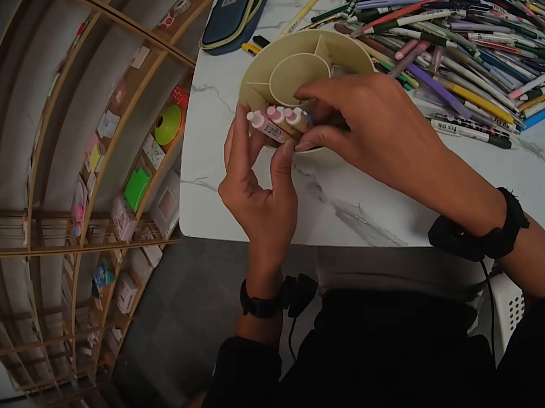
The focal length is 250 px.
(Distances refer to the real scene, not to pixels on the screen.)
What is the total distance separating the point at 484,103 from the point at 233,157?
30.1 cm

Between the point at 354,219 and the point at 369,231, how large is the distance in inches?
0.91

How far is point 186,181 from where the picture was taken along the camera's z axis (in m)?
0.421

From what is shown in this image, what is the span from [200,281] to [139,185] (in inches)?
27.44

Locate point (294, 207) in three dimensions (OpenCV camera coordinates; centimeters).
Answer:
(2.0, 0.3, 22.7)

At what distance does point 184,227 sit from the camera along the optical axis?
421 mm

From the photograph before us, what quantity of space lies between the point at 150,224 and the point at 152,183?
0.543m

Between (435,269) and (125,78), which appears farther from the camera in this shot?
(125,78)

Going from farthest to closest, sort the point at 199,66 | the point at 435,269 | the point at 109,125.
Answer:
the point at 109,125 → the point at 199,66 → the point at 435,269

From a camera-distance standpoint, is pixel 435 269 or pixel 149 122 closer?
pixel 435 269

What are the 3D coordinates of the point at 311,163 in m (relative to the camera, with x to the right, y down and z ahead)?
(0.051, -0.054, 0.321)

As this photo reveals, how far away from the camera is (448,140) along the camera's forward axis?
0.796 ft

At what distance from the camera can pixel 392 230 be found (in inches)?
10.68

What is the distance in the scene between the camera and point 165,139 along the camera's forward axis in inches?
37.66

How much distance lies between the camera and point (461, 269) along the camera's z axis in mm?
356

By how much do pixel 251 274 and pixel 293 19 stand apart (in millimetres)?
400

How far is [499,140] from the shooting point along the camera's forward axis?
0.654 feet

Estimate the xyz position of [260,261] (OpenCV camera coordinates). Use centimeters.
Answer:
(-1.3, 6.0, 25.2)

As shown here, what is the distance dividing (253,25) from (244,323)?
49.3 cm

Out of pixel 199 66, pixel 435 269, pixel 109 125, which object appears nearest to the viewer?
pixel 435 269

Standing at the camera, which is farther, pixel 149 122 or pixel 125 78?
pixel 149 122

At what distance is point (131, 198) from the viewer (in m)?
1.049

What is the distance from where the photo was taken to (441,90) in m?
0.224
